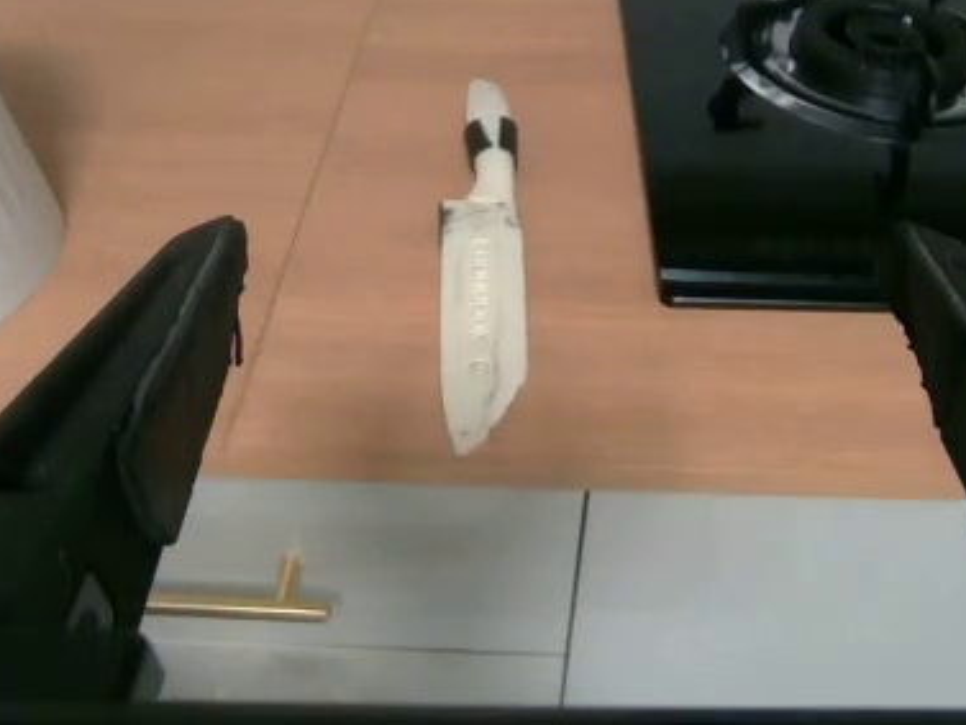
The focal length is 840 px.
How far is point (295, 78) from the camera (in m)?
0.57
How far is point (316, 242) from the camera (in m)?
0.45
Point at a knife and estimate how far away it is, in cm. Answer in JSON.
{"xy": [485, 277], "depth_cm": 42.3}
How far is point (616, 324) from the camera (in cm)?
42.0
